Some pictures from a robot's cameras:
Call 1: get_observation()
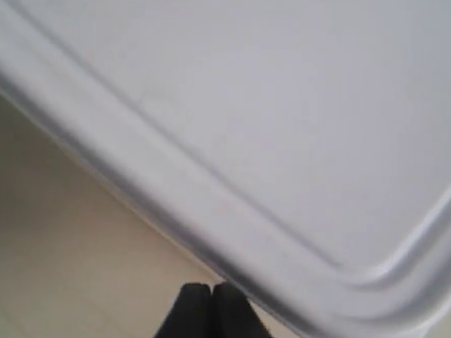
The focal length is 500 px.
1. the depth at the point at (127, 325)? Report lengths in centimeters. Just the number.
17.2
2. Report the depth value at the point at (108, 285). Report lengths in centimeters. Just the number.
17.4
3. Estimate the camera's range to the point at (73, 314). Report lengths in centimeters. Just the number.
17.1
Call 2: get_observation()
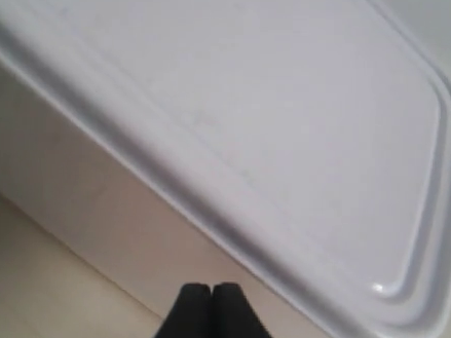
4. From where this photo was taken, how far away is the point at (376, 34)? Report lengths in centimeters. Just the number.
18.6
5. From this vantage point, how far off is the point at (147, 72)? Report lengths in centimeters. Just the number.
11.3
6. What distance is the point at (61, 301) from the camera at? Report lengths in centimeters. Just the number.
14.5
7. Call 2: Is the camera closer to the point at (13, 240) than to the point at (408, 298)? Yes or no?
No
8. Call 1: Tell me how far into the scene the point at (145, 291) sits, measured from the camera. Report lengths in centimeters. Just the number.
17.5
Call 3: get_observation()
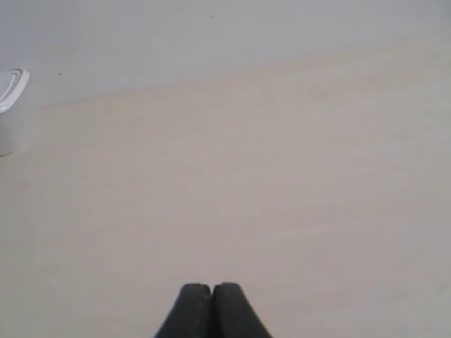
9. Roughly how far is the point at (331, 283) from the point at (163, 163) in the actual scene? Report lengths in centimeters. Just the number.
22.9
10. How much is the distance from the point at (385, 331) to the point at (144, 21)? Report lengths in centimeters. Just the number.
47.7
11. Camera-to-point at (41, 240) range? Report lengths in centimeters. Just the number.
44.0
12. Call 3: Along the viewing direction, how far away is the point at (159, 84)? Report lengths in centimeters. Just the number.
69.4
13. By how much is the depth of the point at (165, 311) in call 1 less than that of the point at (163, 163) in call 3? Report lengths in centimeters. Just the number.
34.5
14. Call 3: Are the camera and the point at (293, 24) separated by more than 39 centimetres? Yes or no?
Yes
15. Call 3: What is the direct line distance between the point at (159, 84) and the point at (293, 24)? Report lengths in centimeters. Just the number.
19.5
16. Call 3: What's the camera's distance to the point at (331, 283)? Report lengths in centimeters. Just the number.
35.9
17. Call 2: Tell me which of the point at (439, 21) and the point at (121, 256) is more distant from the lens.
point at (439, 21)
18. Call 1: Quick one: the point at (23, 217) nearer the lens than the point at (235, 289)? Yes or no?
No
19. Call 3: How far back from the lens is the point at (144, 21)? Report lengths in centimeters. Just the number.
64.3
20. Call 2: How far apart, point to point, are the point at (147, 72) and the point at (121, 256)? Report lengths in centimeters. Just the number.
6.1
